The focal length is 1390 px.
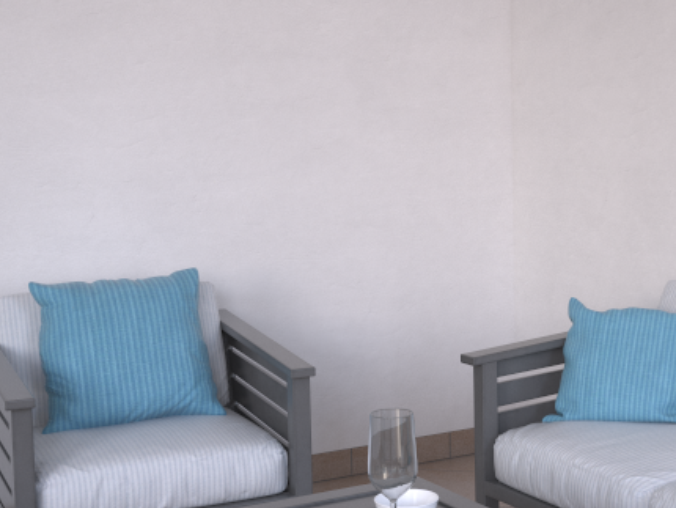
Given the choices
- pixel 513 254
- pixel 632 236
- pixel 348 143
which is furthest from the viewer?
pixel 513 254

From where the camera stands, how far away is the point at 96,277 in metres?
4.45

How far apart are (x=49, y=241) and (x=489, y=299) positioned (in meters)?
1.62

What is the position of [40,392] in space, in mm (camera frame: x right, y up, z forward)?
(-834, -389, 4077)

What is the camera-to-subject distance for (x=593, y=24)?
4.61 meters

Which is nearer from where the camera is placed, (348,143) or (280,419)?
(280,419)

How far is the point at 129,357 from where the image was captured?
3999mm

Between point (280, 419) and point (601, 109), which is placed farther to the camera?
point (601, 109)

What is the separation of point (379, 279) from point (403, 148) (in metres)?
0.47

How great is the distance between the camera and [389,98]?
4854 millimetres

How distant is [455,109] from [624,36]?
0.75m

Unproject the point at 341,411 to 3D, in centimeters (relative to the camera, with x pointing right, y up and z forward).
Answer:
(2, -54, 488)

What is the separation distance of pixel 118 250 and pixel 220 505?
3.41 ft

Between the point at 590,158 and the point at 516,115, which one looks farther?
the point at 516,115

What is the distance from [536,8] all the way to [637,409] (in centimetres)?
173

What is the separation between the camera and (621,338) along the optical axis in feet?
12.6

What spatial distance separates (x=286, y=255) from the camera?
4.73 metres

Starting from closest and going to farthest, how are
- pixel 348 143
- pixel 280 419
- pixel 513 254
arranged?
1. pixel 280 419
2. pixel 348 143
3. pixel 513 254

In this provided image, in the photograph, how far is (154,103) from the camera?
4.48 m

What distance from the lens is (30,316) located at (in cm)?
414

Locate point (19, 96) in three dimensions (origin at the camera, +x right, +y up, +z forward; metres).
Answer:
(-0.95, 0.47, 4.29)

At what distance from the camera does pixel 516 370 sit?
13.0ft

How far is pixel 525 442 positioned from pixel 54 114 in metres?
1.76
